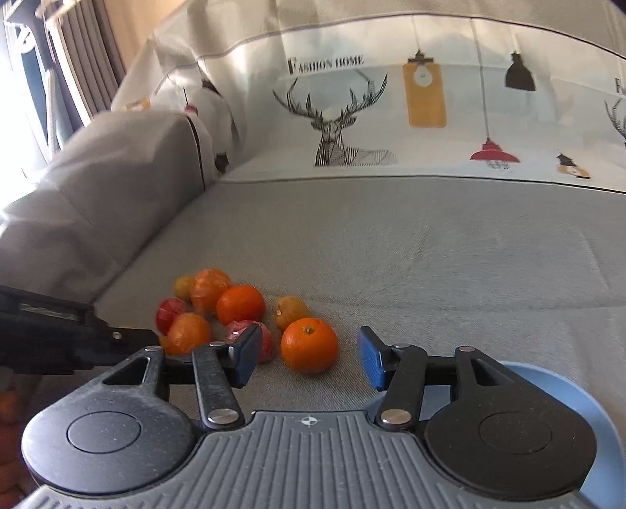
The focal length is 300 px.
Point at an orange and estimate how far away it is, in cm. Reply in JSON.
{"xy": [309, 345], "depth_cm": 18.0}
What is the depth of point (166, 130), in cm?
32.0
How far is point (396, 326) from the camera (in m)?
0.206
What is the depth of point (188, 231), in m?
0.351
